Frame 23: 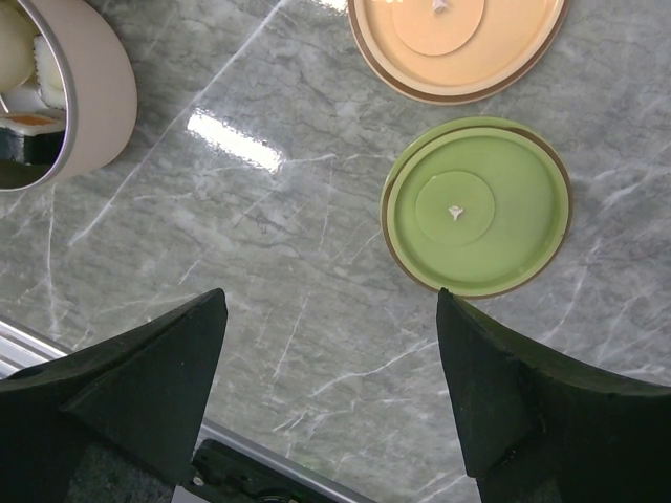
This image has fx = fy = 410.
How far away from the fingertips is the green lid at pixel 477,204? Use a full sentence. The gap from the gripper tips to the green lid at pixel 477,204 is around 13.8 centimeters.
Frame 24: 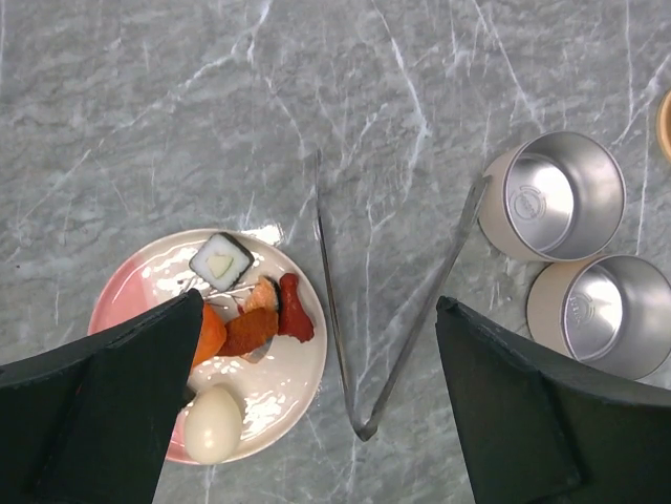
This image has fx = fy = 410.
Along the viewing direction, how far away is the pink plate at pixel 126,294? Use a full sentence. Looking through the camera, the pink plate at pixel 126,294 is about 36.3 centimeters away.
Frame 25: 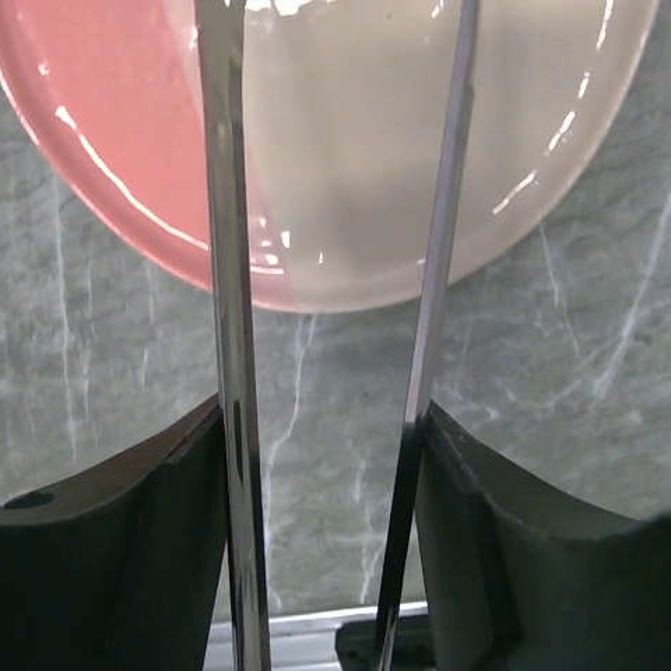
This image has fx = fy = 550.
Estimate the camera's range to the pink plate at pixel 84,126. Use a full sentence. The estimated depth of the pink plate at pixel 84,126 from the camera is 18.7 centimeters.
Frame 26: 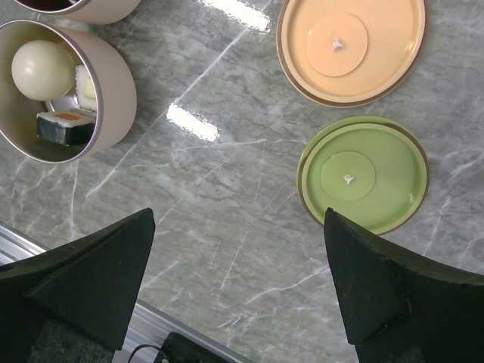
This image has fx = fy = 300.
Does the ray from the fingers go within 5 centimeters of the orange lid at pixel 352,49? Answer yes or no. no
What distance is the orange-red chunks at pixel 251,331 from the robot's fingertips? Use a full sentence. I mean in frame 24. Measured from the fingertips, the orange-red chunks at pixel 251,331 are 21.7 centimeters away.
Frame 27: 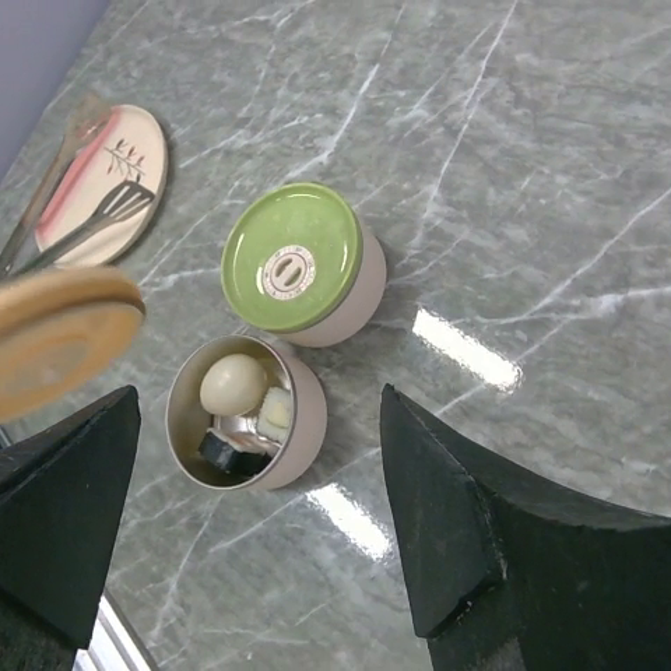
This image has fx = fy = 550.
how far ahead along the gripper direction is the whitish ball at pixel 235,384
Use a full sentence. Along the gripper's pointing direction, the whitish ball at pixel 235,384 lies ahead of the fingertips by 16.6 centimeters.
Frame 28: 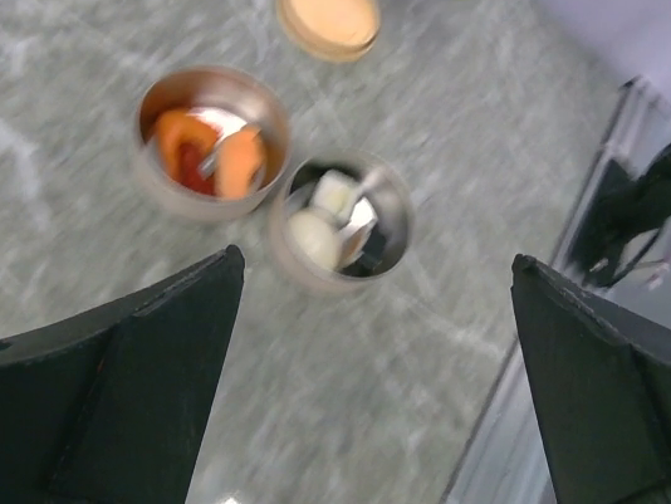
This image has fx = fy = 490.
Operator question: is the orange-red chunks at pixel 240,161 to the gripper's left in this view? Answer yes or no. yes
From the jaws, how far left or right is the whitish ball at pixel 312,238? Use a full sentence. The left/right gap between the gripper fingers and the whitish ball at pixel 312,238 measures 6.3 centimeters left.
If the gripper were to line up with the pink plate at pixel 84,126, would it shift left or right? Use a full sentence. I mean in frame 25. In the photo, the pink plate at pixel 84,126 is found to the left of the gripper.
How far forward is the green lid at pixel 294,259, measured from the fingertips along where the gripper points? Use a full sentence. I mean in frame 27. Depth-wise, along the approach, the green lid at pixel 294,259 lies in front of the fingers by 22.0 centimeters.
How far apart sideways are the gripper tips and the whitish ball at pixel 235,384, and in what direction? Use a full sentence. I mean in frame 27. The left-right offset of the whitish ball at pixel 235,384 with respect to the end effector is 2.8 centimeters left.
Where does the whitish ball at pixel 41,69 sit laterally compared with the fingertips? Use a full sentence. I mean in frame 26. I need to move sideways to line up with the whitish ball at pixel 41,69, and the move is 17.6 centimeters left.
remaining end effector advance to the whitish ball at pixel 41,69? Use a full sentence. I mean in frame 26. Looking down the gripper's axis, the fingertips are behind the whitish ball at pixel 41,69 by 15.7 centimeters.
